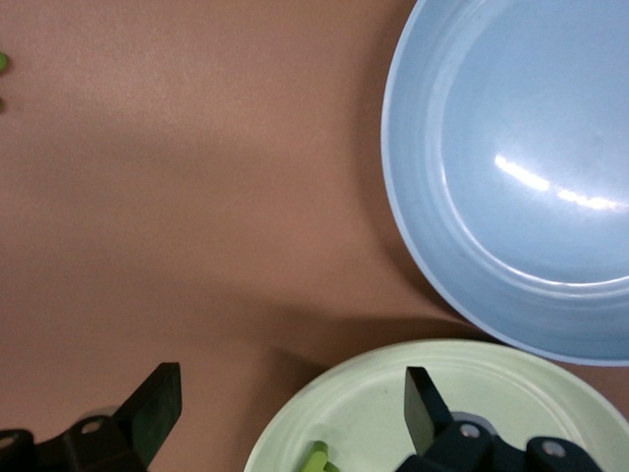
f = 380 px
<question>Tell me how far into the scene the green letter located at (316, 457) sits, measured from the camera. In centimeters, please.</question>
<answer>19.5 cm or so.</answer>
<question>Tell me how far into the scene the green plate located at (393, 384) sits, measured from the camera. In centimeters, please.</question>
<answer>19.3 cm or so.</answer>
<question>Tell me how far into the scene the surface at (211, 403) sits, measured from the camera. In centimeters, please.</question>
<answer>20.6 cm or so.</answer>
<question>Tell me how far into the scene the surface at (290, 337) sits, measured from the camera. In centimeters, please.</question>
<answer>19.7 cm or so.</answer>
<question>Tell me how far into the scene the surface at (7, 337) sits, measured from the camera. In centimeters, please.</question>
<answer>20.7 cm or so.</answer>
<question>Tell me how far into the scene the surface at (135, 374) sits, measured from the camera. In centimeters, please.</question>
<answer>20.6 cm or so.</answer>
